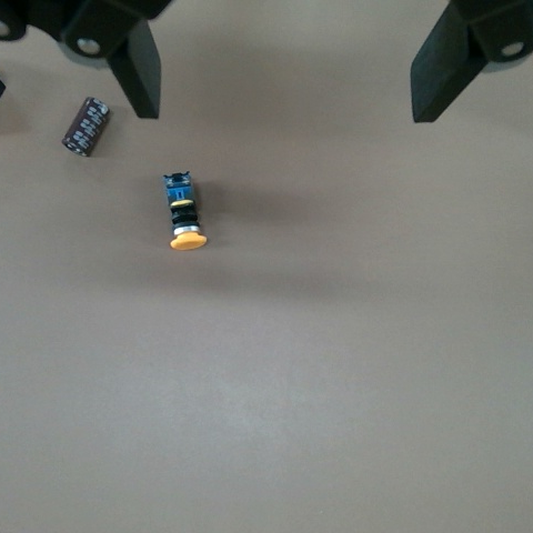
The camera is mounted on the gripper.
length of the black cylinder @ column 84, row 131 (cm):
6.6
